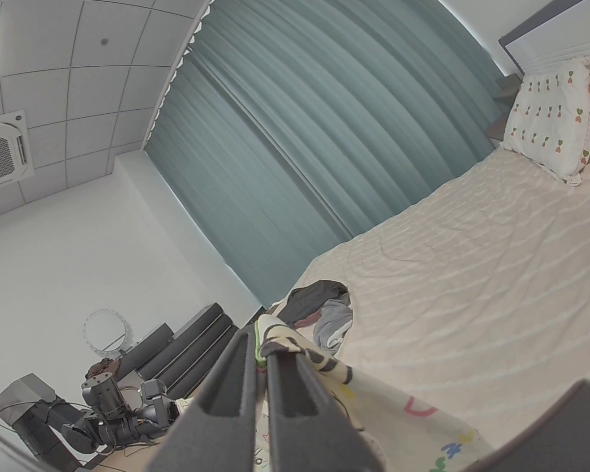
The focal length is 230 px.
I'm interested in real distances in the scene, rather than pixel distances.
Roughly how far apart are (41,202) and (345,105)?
11.744 feet

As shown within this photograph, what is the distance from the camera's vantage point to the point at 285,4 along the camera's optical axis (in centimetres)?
129.5

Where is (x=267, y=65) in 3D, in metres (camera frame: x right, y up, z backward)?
(-0.185, 1.425, -1.628)

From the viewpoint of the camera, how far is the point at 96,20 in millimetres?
855

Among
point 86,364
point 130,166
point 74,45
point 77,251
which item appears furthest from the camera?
point 130,166

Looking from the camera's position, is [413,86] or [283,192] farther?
[283,192]

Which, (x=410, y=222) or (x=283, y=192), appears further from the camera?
(x=283, y=192)

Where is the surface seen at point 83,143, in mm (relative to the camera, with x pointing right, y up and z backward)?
(-2354, 996, -1781)

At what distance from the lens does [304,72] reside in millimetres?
1561

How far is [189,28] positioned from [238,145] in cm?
135.9

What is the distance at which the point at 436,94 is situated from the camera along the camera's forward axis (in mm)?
1309

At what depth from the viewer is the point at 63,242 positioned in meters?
1.91

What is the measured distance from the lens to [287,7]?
130.3 cm

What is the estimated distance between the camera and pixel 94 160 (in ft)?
7.05

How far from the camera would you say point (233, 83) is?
5.953ft

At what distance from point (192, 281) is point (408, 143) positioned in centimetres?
275.6

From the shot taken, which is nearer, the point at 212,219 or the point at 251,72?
the point at 251,72

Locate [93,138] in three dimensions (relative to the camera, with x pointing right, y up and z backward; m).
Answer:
(-2.273, 1.077, -1.865)

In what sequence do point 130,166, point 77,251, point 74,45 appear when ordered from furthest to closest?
point 130,166, point 77,251, point 74,45

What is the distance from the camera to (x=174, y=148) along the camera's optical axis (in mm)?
2508

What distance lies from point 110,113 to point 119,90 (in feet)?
1.00

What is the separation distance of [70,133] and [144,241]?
1.62 meters

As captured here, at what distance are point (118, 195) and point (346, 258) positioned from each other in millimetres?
3073
